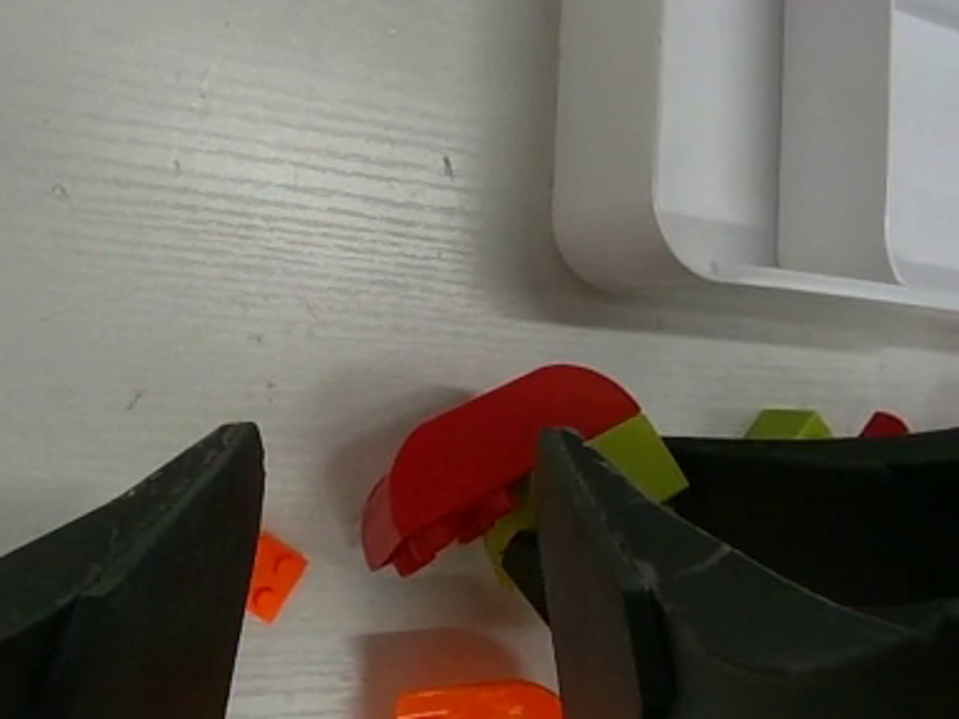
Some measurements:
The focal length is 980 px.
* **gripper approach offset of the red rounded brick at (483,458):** 2.6 cm
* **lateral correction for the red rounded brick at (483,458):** 1.3 cm right
